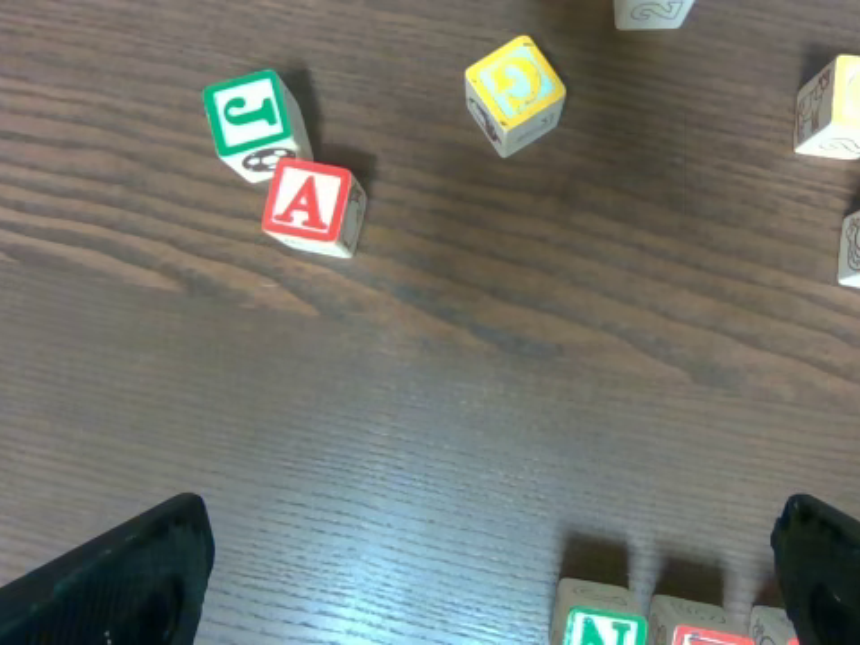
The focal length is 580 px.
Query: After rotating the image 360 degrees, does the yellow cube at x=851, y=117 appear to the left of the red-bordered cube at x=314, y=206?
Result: no
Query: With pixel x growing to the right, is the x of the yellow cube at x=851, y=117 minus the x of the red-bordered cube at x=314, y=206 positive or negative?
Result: positive
